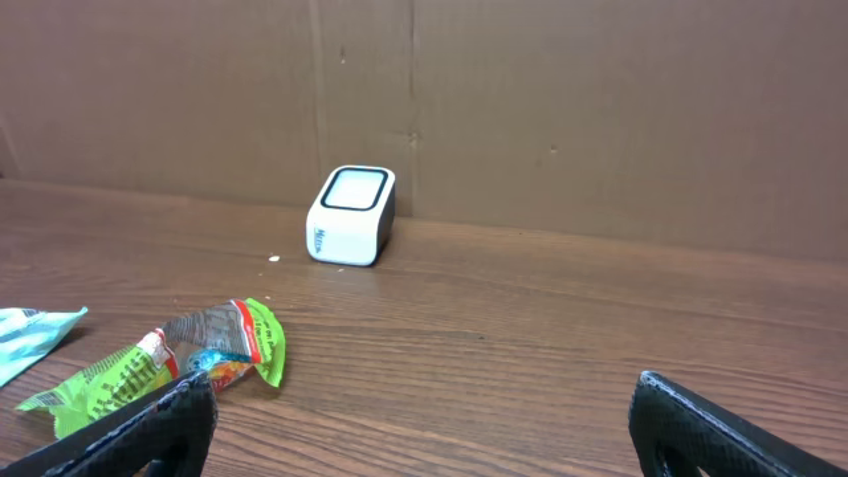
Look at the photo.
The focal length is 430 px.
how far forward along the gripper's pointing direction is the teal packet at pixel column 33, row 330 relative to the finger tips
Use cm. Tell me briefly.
Around 22.7 centimetres to go.
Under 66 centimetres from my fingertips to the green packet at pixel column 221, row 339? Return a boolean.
True
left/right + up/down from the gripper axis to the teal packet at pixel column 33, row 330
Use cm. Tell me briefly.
You'd move 33.6 centimetres left and 15.5 centimetres down.
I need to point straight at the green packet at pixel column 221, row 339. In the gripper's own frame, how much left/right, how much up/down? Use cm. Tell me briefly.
It's 15.5 centimetres left and 14.0 centimetres down.
